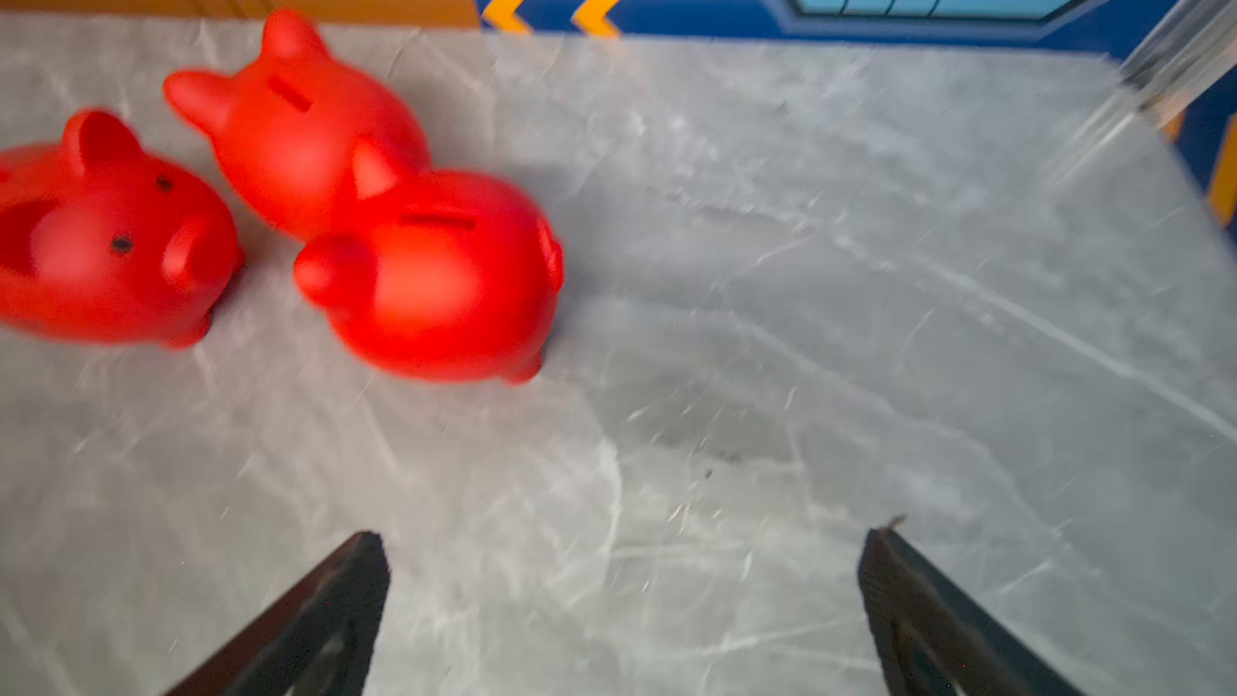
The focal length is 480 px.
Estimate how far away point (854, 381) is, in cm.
27.4
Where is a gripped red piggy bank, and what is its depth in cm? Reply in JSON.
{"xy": [97, 251], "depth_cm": 22.8}
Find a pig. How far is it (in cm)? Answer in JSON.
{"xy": [431, 276], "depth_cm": 20.1}
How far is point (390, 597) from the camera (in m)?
0.23
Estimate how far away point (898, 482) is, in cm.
24.9
